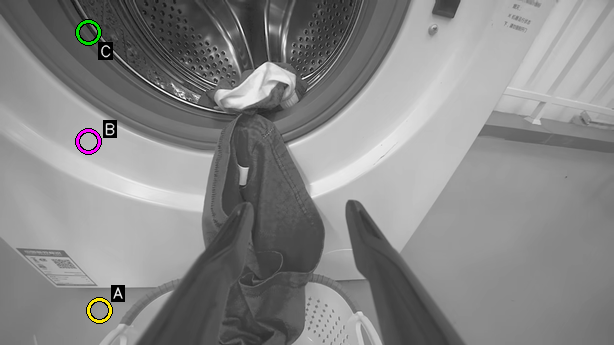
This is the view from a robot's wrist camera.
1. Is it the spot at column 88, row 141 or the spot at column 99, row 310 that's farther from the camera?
The spot at column 99, row 310
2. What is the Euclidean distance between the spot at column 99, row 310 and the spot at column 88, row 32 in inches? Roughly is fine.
16 inches
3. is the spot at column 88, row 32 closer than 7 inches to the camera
Nope
